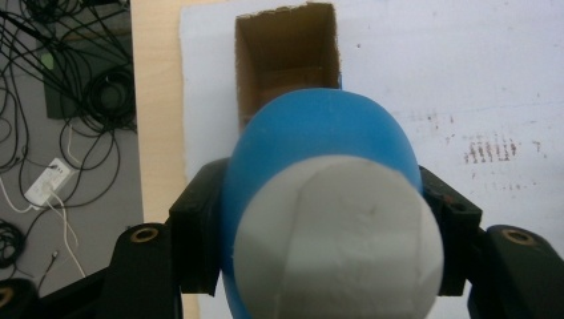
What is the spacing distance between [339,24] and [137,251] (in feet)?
1.464

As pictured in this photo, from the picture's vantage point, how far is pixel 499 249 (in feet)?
0.211

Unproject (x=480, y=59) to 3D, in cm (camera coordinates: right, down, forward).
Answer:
(29.1, -14.6, 41.5)

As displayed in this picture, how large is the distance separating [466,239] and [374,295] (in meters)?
0.039

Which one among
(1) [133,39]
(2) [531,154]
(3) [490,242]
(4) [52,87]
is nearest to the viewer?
(3) [490,242]

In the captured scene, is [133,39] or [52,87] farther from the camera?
[52,87]

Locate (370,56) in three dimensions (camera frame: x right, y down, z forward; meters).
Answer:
(0.133, -0.153, 0.426)

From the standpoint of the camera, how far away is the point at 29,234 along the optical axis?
42.92 inches

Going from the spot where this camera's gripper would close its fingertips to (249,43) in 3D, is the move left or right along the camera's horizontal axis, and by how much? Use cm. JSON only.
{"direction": "left", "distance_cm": 4.7}

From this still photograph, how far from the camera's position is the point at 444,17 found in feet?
1.380

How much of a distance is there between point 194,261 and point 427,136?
0.421m

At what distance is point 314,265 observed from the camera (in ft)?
0.177

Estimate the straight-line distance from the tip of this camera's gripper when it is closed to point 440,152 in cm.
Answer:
37.6

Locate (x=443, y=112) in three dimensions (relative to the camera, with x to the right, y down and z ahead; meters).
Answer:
(0.237, -0.068, 0.417)

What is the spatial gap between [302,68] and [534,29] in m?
0.335

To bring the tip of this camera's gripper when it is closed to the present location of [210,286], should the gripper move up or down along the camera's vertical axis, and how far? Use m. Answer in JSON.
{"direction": "down", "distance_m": 0.027}

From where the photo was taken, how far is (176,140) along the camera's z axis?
0.455 meters

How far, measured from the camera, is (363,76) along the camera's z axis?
1.397 ft

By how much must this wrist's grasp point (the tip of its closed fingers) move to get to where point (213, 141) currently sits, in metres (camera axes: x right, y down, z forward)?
(-0.113, -0.034, 0.327)

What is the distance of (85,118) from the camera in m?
1.062

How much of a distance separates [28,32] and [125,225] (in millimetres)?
800

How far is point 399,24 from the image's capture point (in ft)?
1.394

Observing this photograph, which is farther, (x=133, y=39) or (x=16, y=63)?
(x=16, y=63)

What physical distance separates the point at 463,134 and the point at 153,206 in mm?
481

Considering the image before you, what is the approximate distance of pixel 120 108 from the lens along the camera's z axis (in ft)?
3.386

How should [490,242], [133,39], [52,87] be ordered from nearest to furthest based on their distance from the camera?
[490,242] → [133,39] → [52,87]

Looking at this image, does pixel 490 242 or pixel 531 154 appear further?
pixel 531 154
